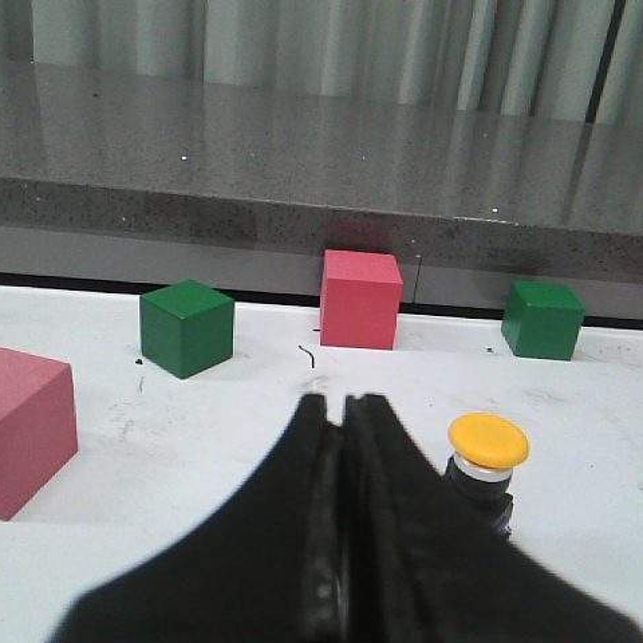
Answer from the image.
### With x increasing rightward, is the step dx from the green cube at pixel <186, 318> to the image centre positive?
yes

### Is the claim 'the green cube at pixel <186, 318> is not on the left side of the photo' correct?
no

